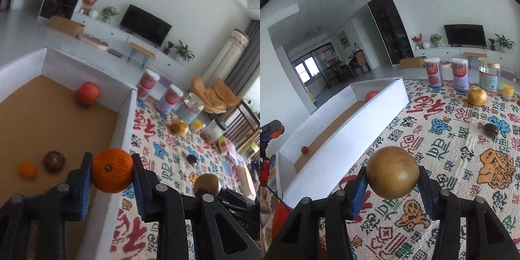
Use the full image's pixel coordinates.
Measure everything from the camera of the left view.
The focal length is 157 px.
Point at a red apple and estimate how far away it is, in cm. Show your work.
Position in the image: (87, 93)
Opposite edges: (78, 104), (97, 85)
Apparent size = √((97 - 78)² + (104 - 85)²) = 27 px
Actual size ≈ 7.4 cm
Distance from the camera = focal length · actual size / apparent size = 157 · 7.4 / 27 = 43.0 cm
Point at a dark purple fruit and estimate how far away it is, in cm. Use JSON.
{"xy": [54, 161], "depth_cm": 26.3}
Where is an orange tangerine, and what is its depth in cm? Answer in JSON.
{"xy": [112, 170], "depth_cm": 10.0}
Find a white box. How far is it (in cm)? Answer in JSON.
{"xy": [128, 116], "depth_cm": 33.5}
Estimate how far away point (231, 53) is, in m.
2.017
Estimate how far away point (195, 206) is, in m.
0.063
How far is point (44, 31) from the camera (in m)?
2.201
